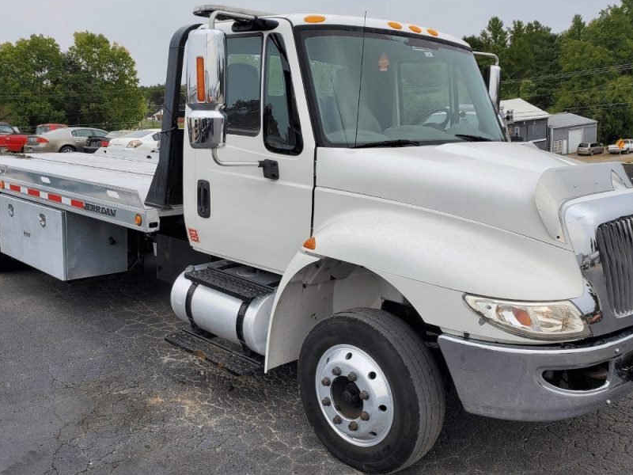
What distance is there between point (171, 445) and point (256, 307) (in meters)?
0.92

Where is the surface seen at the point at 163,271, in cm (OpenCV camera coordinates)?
(-126, 28, 509)

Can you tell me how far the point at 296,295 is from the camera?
3653 millimetres

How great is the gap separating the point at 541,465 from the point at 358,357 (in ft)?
4.04

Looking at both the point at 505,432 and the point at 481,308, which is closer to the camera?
the point at 481,308

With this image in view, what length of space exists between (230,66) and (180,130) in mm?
733

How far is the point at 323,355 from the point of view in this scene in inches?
132

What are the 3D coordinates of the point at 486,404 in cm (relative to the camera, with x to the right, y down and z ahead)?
(77, 76, 284)

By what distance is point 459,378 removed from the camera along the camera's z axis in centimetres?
286

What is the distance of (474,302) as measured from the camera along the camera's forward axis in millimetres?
2730

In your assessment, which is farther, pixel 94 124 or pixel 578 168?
pixel 94 124

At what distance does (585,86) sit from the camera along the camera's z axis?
77.8 m

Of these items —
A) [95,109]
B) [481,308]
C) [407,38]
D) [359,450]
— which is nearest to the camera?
[481,308]

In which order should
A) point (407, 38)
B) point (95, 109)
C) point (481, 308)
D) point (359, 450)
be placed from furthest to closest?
point (95, 109) → point (407, 38) → point (359, 450) → point (481, 308)

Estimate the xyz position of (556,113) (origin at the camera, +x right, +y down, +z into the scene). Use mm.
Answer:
(29159, -15048, 74873)

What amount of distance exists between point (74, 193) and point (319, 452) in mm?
3323

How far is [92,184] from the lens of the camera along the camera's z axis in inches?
209

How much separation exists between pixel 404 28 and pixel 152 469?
302cm

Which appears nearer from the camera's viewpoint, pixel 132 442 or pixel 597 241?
pixel 597 241

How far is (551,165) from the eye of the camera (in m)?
3.38

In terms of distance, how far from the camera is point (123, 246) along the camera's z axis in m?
5.78

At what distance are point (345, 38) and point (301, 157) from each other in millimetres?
765

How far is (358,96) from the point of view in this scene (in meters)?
3.52
